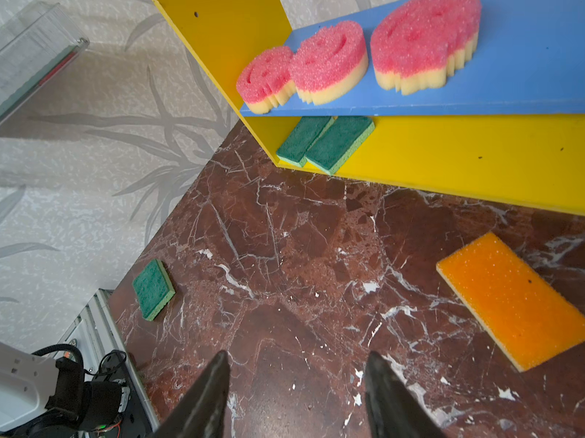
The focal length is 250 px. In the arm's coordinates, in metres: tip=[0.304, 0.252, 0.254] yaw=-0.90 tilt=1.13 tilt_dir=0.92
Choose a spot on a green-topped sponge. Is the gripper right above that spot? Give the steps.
Green-topped sponge: pixel (350, 130)
Where the gripper would land: (393, 387)
Offset right in the image ≈ 0.015 m (measured in the arm's xy plane; from this camera angle, the point appears left of the landing spot)
Offset up in the image ≈ 0.362 m
Image right, in the arm's axes = (cos(yaw), sin(yaw)) = (cos(-0.90), sin(-0.90)) = (0.622, -0.783)
Image up, in the arm's axes = (-sin(yaw), cos(yaw)) = (0.783, 0.622)
Move = offset right × image right + offset up × image up = 0.015 × (0.622, -0.783) + 0.362 × (0.783, 0.622) = (0.293, 0.213) m
Target = tip + move = (0.304, 0.252) + (0.293, 0.213) = (0.597, 0.465) m
Length of the move = √(0.293² + 0.213²) = 0.362 m
Lined up (within 0.02 m)? 0.362 ≥ 0.02, so no
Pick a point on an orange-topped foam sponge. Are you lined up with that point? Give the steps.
Orange-topped foam sponge: pixel (535, 324)
Where the gripper would land: (393, 387)
Offset right in the image ≈ 0.142 m
Offset up in the image ≈ 0.043 m
Image right, in the arm's axes = (cos(yaw), sin(yaw)) = (cos(-0.90), sin(-0.90)) = (0.622, -0.783)
Image up, in the arm's axes = (-sin(yaw), cos(yaw)) = (0.783, 0.622)
Move = offset right × image right + offset up × image up = 0.142 × (0.622, -0.783) + 0.043 × (0.783, 0.622) = (0.122, -0.084) m
Target = tip + move = (0.304, 0.252) + (0.122, -0.084) = (0.426, 0.168) m
Length of the move = √(0.122² + (-0.084)²) = 0.148 m
Lined up (within 0.02 m)? 0.148 ≥ 0.02, so no
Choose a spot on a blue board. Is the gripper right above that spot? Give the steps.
Blue board: pixel (564, 55)
Where the gripper would land: (393, 387)
Offset right in the image ≈ 0.208 m
Offset up in the image ≈ 0.209 m
Image right, in the arm's axes = (cos(yaw), sin(yaw)) = (cos(-0.90), sin(-0.90)) = (0.622, -0.783)
Image up, in the arm's axes = (-sin(yaw), cos(yaw)) = (0.783, 0.622)
Move = offset right × image right + offset up × image up = 0.208 × (0.622, -0.783) + 0.209 × (0.783, 0.622) = (0.293, -0.033) m
Target = tip + move = (0.304, 0.252) + (0.293, -0.033) = (0.597, 0.219) m
Length of the move = √(0.293² + (-0.033)²) = 0.295 m
Lined up (within 0.02 m)? 0.295 ≥ 0.02, so no
